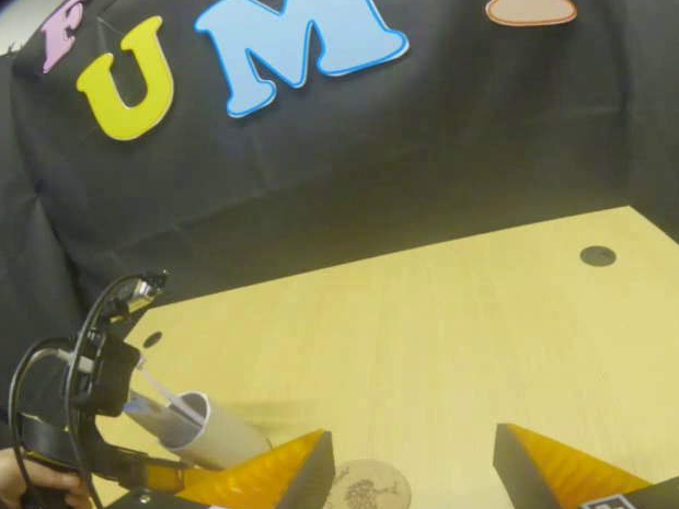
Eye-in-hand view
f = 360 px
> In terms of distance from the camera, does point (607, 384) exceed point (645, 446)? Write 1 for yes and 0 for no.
1
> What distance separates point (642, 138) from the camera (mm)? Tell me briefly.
Maybe 388 mm.
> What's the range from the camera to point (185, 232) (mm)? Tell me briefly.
Depth: 793 mm.
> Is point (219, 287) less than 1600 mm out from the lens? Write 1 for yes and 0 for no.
1
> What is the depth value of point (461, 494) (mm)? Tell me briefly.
220 mm from the camera.
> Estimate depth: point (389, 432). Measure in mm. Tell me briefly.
Point (389, 432) sits about 313 mm away.
